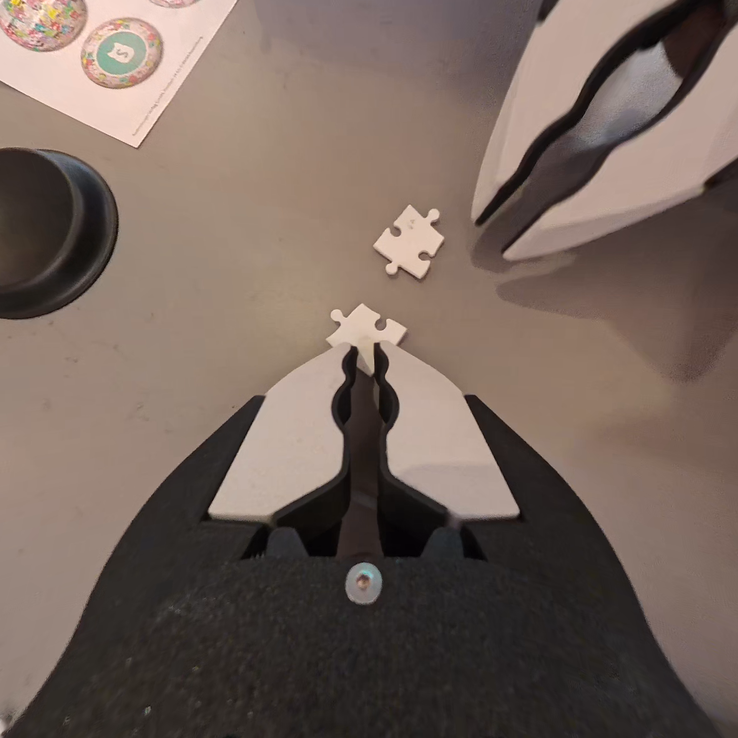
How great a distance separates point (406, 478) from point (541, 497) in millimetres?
29

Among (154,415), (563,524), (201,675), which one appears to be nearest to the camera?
(201,675)

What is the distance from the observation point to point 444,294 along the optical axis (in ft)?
0.50

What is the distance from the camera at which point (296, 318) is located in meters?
0.15

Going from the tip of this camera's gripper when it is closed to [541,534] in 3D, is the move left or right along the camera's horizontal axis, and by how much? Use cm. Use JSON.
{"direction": "right", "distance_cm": 3.4}

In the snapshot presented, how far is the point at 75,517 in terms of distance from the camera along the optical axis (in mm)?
141

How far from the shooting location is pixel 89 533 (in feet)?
0.46

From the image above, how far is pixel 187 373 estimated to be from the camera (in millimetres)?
149

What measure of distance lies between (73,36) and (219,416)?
9.11 inches

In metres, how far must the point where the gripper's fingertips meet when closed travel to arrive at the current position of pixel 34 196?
0.17

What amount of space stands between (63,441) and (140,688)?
0.16 meters

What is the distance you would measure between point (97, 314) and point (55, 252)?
31 mm

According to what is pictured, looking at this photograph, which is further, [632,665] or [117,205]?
[117,205]

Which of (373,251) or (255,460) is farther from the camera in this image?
(373,251)

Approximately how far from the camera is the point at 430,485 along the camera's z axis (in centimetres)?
6.8

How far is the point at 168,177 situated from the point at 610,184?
0.20 meters

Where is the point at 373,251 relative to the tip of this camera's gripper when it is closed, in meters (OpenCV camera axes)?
(0.003, -0.049, 0.012)

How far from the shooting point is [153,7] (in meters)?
0.17

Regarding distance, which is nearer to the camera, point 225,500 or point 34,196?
point 225,500

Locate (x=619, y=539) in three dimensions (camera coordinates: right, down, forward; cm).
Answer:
(11.0, 7.5, 13.6)

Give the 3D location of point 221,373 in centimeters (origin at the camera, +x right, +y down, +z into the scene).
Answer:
(-7.1, 0.2, 14.9)

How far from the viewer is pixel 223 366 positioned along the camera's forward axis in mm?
149

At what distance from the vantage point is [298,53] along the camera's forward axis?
0.558 feet

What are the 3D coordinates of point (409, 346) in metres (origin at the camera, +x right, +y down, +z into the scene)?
(0.019, -0.011, 0.149)

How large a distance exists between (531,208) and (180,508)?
187mm

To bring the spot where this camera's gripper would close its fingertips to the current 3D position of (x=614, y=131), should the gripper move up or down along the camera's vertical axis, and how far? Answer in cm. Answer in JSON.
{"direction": "up", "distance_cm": 11.4}

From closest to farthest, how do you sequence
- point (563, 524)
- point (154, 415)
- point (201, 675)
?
1. point (201, 675)
2. point (563, 524)
3. point (154, 415)
